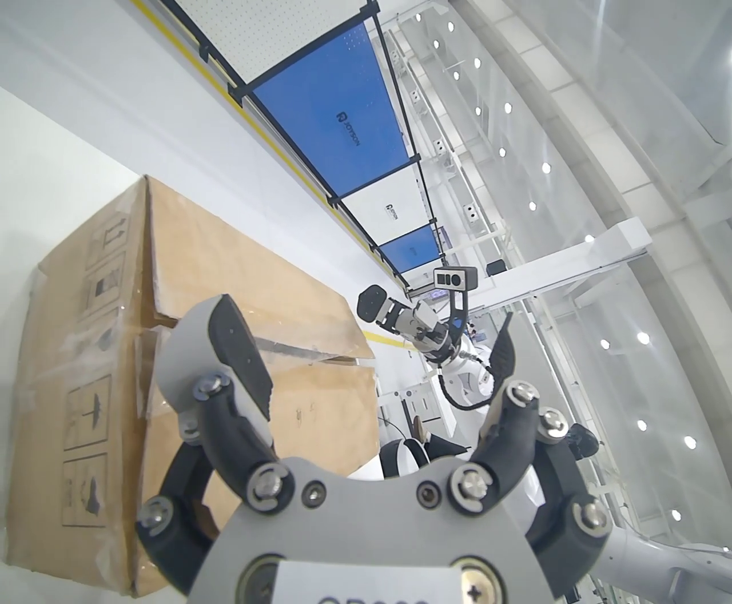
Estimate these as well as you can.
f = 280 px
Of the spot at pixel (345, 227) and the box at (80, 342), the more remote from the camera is the spot at pixel (345, 227).
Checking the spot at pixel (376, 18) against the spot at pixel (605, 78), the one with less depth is the spot at pixel (376, 18).
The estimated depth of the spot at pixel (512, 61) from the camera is 6.9 metres.
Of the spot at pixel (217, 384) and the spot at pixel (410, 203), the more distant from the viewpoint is the spot at pixel (410, 203).
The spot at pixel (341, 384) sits 0.3 metres from the camera.
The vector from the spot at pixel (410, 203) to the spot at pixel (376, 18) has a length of 2.2 metres.
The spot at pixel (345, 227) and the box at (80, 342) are 3.7 metres apart.
